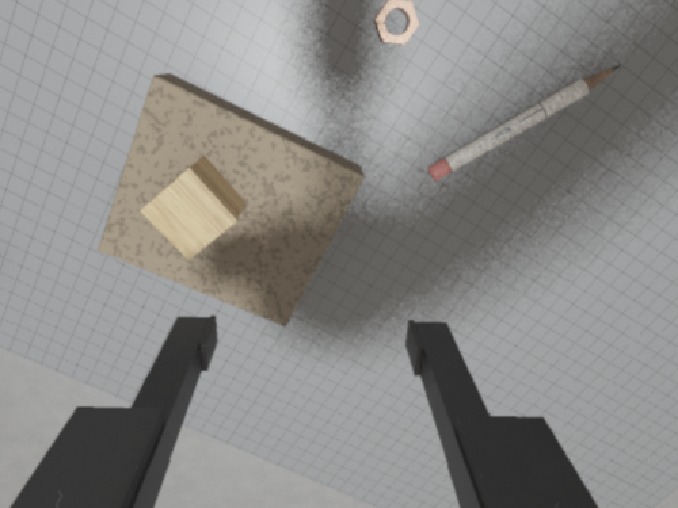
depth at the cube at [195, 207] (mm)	219
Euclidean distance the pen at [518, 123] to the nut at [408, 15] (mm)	84
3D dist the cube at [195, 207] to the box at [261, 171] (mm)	44
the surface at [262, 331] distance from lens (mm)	320
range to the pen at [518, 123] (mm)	268
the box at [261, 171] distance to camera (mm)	247
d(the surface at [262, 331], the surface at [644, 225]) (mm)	253
